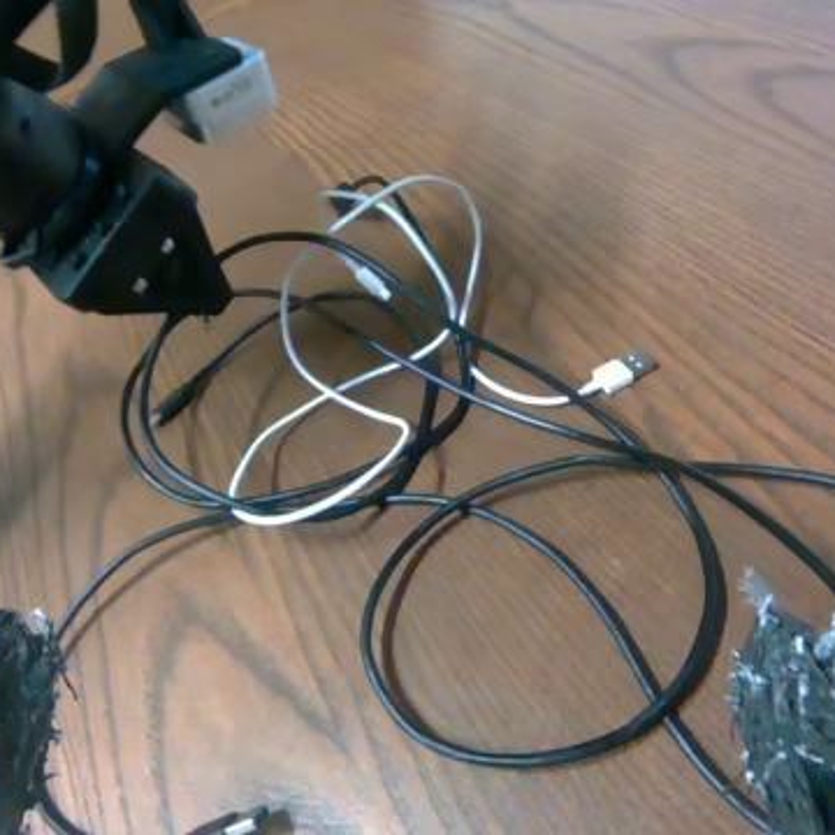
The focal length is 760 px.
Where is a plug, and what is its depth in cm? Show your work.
Pixel: (214, 112)
Edges: (197, 139), (263, 55)
Size in pixels = sqrt((263 - 197)^2 + (139 - 55)^2) = 107 px
True size: about 4.4 cm
Depth = focal length * true size / size in pixels = 760 * 4.4 / 107 = 31.3 cm
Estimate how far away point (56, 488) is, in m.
0.428
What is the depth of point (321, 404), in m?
0.407
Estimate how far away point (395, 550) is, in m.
0.334
